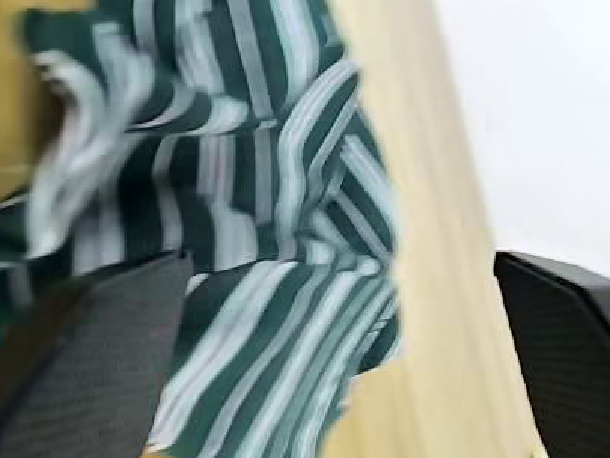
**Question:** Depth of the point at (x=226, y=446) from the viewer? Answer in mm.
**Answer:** 182 mm

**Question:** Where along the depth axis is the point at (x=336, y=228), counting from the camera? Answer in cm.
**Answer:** 26.7 cm

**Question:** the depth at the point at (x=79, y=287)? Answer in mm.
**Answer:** 68 mm

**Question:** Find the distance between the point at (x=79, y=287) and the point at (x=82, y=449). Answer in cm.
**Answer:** 2.2 cm

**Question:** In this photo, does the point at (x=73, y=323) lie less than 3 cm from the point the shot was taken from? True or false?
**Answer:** False

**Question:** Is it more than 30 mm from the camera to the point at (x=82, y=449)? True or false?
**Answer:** True

